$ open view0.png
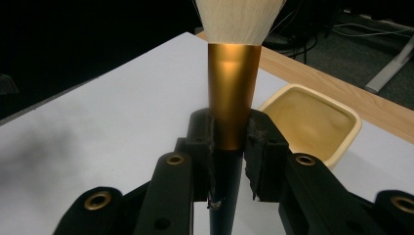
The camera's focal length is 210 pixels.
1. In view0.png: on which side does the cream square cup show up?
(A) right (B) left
A
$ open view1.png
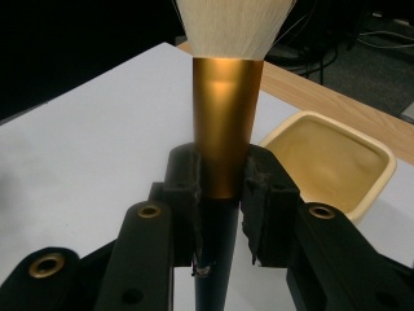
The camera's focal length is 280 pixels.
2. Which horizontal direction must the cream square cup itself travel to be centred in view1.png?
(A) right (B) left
B
